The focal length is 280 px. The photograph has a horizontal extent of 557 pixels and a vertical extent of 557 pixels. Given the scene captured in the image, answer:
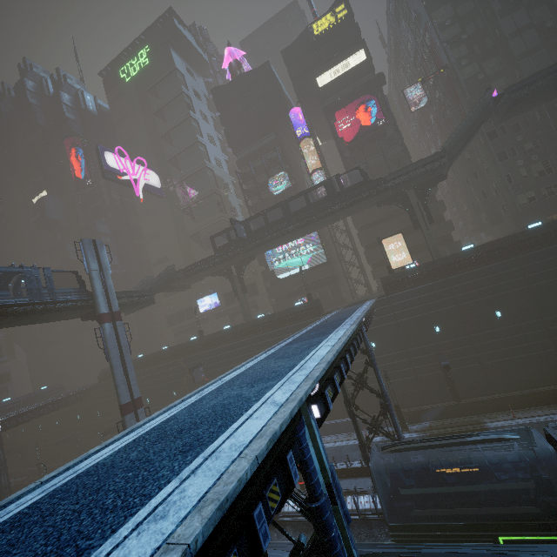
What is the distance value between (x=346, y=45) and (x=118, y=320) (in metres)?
51.3

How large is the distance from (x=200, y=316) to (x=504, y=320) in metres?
49.5

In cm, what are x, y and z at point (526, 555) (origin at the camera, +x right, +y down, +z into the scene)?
(693, 773, 777)

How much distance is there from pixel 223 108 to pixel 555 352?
5811 centimetres

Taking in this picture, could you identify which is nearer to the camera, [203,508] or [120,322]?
[203,508]

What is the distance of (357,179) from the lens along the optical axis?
43.0 metres

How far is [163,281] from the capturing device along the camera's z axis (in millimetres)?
38594

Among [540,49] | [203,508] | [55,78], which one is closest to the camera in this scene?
[203,508]

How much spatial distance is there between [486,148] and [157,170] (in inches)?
2401

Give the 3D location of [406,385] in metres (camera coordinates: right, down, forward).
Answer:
(13.72, 11.39, 29.77)

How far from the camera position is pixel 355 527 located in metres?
17.5

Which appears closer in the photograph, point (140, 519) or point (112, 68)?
point (140, 519)

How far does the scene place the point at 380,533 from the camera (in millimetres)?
16719

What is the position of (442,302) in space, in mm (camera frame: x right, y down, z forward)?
(16779, 2448, 28484)

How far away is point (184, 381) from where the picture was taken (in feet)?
134

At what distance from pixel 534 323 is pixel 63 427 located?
7327 centimetres

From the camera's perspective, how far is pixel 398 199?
33.4 meters

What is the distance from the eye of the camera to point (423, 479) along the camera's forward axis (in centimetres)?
1418

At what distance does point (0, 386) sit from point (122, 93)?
3061 inches

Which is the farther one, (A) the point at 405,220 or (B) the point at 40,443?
(B) the point at 40,443

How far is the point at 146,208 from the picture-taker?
6406cm

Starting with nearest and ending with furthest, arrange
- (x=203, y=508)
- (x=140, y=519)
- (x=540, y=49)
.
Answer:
(x=203, y=508)
(x=140, y=519)
(x=540, y=49)

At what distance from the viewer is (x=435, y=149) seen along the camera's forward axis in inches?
2194
